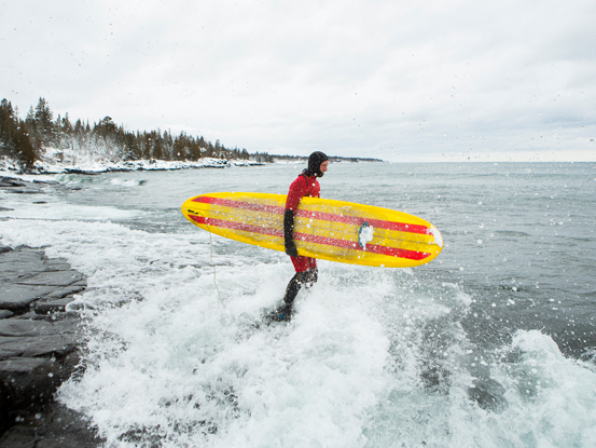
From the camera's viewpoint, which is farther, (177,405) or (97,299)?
(97,299)

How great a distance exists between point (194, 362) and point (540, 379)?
12.4ft

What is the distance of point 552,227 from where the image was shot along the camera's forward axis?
1126cm

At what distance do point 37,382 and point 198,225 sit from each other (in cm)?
355

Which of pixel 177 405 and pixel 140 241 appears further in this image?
pixel 140 241

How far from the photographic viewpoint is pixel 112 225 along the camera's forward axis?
1050 cm

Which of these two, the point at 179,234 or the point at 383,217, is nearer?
the point at 383,217

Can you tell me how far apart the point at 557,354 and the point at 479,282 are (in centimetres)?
251

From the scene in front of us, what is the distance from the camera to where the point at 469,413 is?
2.94 metres

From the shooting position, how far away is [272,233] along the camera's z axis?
513 centimetres

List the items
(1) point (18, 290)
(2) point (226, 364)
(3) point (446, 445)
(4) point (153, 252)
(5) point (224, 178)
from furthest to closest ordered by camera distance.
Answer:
(5) point (224, 178), (4) point (153, 252), (1) point (18, 290), (2) point (226, 364), (3) point (446, 445)

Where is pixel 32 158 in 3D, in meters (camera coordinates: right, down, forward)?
(-45.58, -11.30, 55.15)

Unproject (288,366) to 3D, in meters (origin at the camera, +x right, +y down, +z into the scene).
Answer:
(-0.10, 1.55, 3.44)

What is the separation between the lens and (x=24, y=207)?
14.6m

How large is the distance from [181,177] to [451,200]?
44415mm

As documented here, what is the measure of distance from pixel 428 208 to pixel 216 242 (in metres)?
11.8

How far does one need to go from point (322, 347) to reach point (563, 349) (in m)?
3.16

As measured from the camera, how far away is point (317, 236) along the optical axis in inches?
185

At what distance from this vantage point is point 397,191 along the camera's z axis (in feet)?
86.7

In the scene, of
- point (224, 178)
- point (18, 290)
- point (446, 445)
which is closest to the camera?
point (446, 445)

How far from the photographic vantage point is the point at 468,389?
3237 millimetres

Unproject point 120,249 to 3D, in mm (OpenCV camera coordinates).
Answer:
(-4155, 606, 7452)

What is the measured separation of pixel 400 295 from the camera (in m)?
5.45
